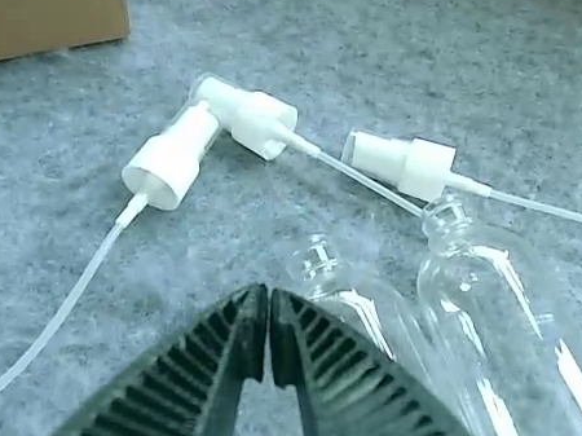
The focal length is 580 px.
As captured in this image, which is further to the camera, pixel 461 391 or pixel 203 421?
pixel 461 391

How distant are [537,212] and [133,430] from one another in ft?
0.632

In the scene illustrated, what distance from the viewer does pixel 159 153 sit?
0.675 ft

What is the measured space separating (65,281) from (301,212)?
0.085 meters

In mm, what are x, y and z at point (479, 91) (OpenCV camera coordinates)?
(88, -59, 268)

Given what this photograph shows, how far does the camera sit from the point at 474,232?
0.220 metres

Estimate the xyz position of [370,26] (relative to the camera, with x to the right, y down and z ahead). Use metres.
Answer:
(0.040, -0.096, 0.286)

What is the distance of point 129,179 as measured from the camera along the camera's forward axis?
0.208 metres

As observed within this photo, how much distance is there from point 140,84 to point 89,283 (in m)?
0.094

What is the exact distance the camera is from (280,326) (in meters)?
0.117

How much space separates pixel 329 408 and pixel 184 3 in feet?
0.781

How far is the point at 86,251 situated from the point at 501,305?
14.7cm

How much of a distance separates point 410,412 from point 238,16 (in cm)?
23.3

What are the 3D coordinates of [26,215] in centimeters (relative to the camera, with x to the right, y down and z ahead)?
(-9.3, -0.1, 20.9)

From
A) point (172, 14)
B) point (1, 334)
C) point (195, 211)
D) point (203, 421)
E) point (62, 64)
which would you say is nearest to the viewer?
point (203, 421)

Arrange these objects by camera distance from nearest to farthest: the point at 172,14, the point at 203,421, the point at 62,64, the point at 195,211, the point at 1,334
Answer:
the point at 203,421
the point at 1,334
the point at 195,211
the point at 62,64
the point at 172,14

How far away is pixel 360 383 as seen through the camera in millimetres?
97

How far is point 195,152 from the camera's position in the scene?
0.215 metres

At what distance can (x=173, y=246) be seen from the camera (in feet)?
0.684

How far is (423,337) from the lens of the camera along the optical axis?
198mm

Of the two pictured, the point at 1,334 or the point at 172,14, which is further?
the point at 172,14

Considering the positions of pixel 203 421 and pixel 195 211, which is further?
pixel 195 211

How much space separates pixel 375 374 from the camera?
3.92 inches
